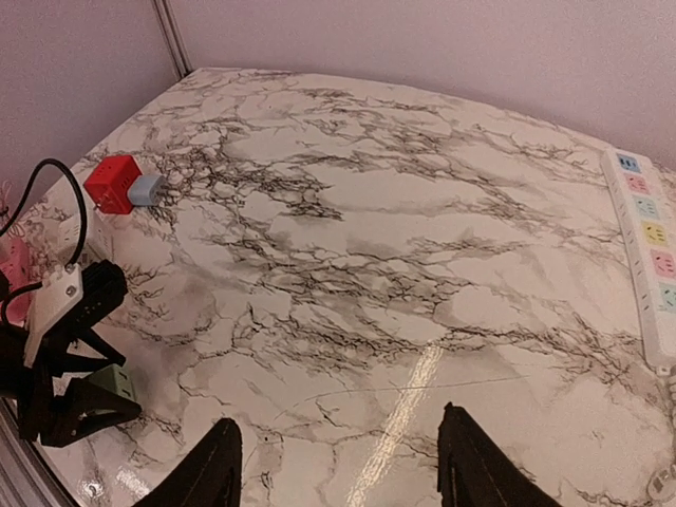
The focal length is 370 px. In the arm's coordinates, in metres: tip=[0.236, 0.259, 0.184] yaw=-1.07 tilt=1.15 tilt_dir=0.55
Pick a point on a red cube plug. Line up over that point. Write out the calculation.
Red cube plug: pixel (107, 185)
Going straight down, the gripper lands at: (361, 477)
Offset right in the image ≈ -0.298 m
Offset up in the image ≈ 0.305 m
Image right, in the arm's axes = (cos(yaw), sin(yaw)) = (cos(-1.07), sin(-1.07)) = (0.480, -0.877)
Image up, in the arm's axes = (-sin(yaw), cos(yaw)) = (0.877, 0.480)
Move = offset right × image right + offset up × image up = -0.298 × (0.480, -0.877) + 0.305 × (0.877, 0.480) = (0.124, 0.408) m
Goal = tip + move = (0.236, 0.259) + (0.124, 0.408) = (0.360, 0.667) m
Distance to move = √(0.124² + 0.408²) = 0.426 m
Lined up before moving (within 0.02 m)? 0.426 ≥ 0.02, so no
